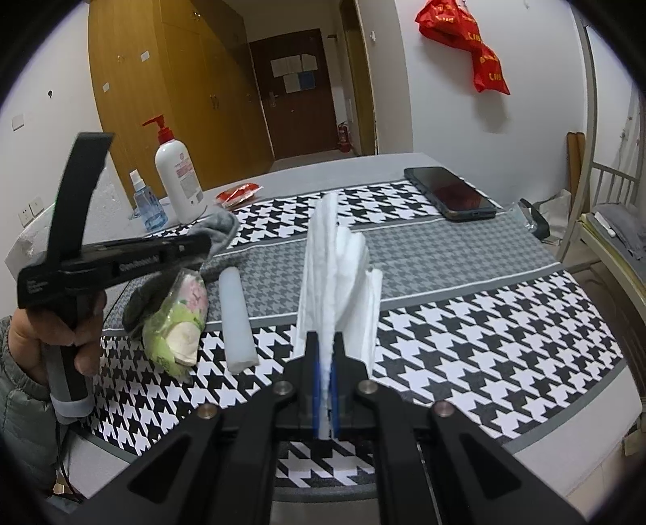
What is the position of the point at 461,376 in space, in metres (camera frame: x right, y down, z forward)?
(0.086, 0.063, 0.127)

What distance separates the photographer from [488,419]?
10.1 centimetres

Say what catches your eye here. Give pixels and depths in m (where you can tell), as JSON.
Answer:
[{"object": "phone", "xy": [448, 198], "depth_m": 0.272}, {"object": "houndstooth mat", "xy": [464, 335], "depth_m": 0.148}, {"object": "sock", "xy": [220, 227], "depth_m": 0.221}, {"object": "white foam cylinder", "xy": [236, 318], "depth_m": 0.181}, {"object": "green floral tissue pack", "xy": [177, 318], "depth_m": 0.162}, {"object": "folded white cloth", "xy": [334, 263]}]

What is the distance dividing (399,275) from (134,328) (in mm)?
253

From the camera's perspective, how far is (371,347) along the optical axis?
14.7 cm

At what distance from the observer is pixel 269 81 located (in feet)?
9.012

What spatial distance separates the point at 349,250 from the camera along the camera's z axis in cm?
14.4

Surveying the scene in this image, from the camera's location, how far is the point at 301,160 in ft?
10.786

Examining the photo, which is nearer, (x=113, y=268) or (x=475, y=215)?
(x=113, y=268)

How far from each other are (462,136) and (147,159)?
1881 millimetres

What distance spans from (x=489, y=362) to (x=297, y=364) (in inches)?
4.98

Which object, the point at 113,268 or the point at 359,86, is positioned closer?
the point at 113,268

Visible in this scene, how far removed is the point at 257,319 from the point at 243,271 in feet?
0.225

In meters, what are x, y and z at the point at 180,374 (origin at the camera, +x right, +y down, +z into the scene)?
(-0.106, 0.074, 0.150)

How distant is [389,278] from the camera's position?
20.3cm

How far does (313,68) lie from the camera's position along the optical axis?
2.649m

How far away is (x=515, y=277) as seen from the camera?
0.175m

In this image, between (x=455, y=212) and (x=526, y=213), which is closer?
(x=455, y=212)
